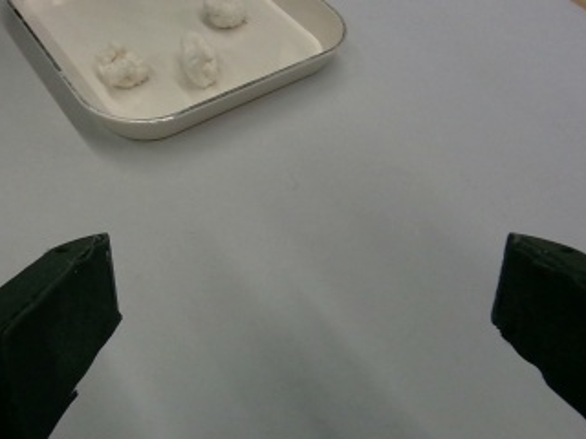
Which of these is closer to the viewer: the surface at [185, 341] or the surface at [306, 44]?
The surface at [185, 341].
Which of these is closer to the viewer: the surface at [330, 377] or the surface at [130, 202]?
The surface at [330, 377].
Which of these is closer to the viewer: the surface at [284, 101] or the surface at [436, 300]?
The surface at [436, 300].
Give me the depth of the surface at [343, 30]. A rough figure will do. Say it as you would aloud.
Nine inches.
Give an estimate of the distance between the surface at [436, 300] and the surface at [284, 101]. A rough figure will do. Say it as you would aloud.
Five inches.
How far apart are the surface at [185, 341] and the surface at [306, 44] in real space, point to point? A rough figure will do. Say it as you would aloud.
Seven inches.
